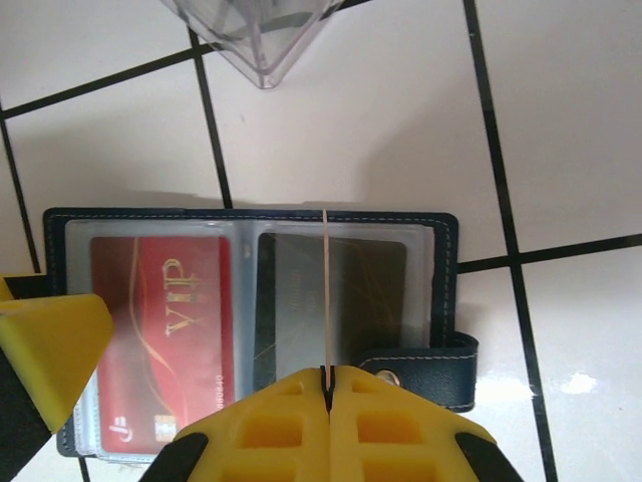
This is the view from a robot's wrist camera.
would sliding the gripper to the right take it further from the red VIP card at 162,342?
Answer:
Yes.
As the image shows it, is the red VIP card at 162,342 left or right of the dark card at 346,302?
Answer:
Left.
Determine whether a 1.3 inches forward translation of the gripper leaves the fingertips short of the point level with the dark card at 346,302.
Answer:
Yes.
